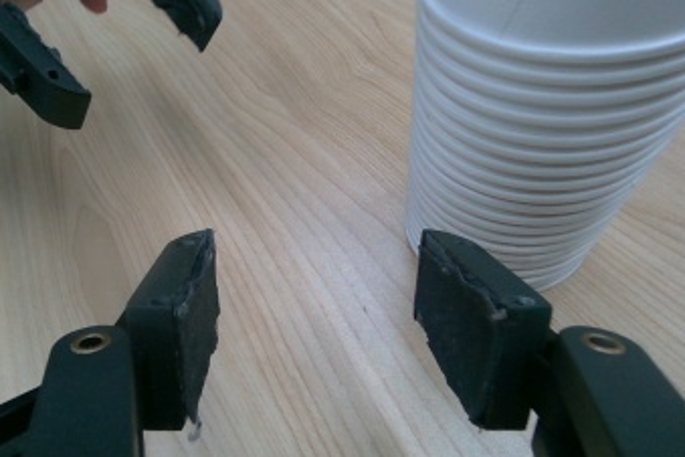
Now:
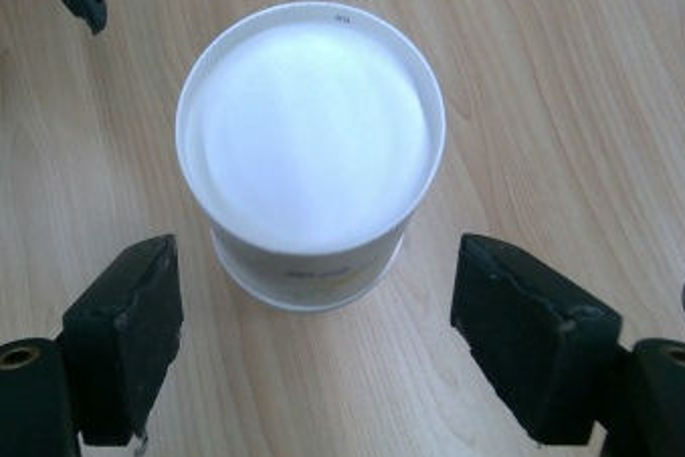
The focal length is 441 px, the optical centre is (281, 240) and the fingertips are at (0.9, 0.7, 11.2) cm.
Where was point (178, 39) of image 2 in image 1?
[245, 89]
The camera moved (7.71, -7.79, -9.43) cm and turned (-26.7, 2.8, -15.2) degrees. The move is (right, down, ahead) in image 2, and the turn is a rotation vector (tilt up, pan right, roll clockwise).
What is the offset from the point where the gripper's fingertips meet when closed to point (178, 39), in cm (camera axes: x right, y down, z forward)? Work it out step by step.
In image 1: (245, 89)
Lens distortion: small
Without the rotation = (245, 89) rotated by (26.7, -2.8, 15.2) degrees = (296, -219)
Disparity in y = -219 − 39 = -258 px
Pixels from centre = -219 − 240 = -459 px
Depth = (focal length × move down − pixels from centre × move ahead) / disparity = (441 × (-7.79) − (-459) × (-9.43)) / (-258) = (-3435.39 − 4328.37) / (-258) = -7763.76 / (-258) = 30.1 cm
Right of the camera = (x − centre x) × depth / focal length = (178 − 281) × 30.1 / 441 = -7.0 cm
Down from the camera = (y − centre y) × depth / focal length = (39 − 240) × 30.1 / 441 = -13.7 cm
Offset = (right, down, depth) − fingertips = (-7.0, -13.7, 30.1) − (0.9, 0.7, 11.2) = (-7.9, -14.4, 18.9) cm
If I closed now, would that point be between the fingertips? no
